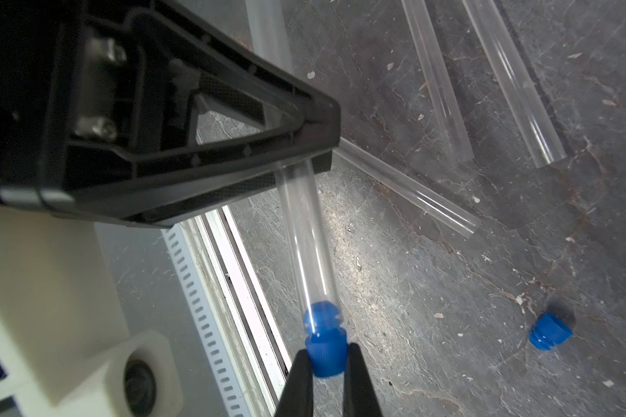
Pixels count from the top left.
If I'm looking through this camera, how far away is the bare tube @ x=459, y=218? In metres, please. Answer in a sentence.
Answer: Relative to the camera, the bare tube @ x=459, y=218 sits at a depth of 0.190 metres.
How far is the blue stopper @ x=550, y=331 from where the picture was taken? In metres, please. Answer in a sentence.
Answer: The blue stopper @ x=550, y=331 lies at roughly 0.162 metres from the camera.
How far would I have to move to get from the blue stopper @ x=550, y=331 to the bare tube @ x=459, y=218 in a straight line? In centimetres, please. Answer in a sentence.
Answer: From the blue stopper @ x=550, y=331 to the bare tube @ x=459, y=218 it is 8.5 centimetres.
